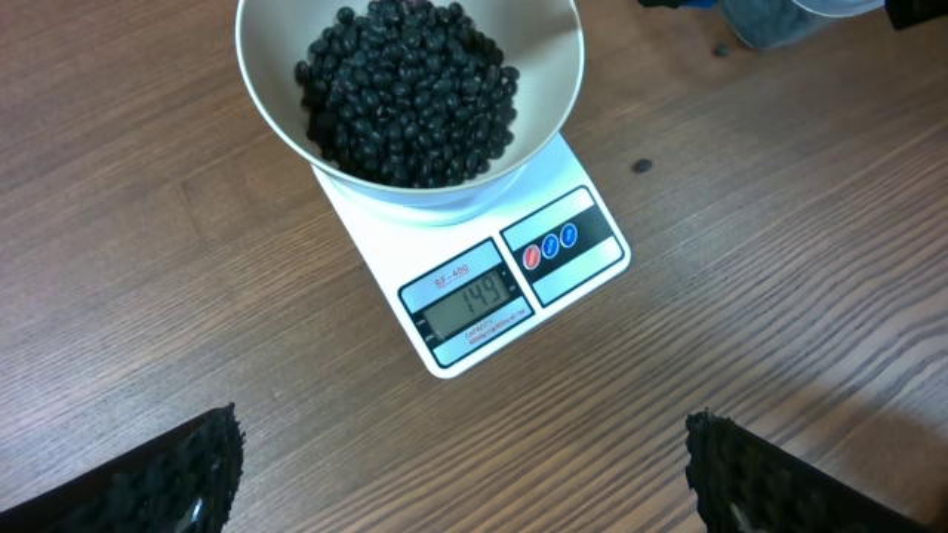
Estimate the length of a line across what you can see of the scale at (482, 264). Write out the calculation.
Real size ≈ 15.0 cm
Edges: (375, 277), (577, 161)
Size in the image = √((577 - 375)² + (277 - 161)²) = 233 px
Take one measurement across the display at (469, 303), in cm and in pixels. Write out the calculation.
Real size ≈ 5.1 cm
Edges: (432, 326), (503, 283)
Size in the image = √((503 - 432)² + (326 - 283)²) = 83 px
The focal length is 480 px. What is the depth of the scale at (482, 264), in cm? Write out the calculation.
Depth = focal length · real size / size in the image = 480 · 15.0 / 233 = 30.9 cm
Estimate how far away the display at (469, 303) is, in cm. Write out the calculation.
Depth = focal length · real size / size in the image = 480 · 5.1 / 83 = 29.5 cm
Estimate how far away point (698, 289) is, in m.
0.335
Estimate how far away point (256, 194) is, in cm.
30.9
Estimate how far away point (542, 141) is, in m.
0.232
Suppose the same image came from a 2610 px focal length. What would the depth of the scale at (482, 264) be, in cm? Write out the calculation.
Depth = focal length · real size / size in the image = 2610 · 15.0 / 233 = 168.0 cm
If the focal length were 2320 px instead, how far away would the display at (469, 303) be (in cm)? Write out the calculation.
Depth = focal length · real size / size in the image = 2320 · 5.1 / 83 = 142.6 cm
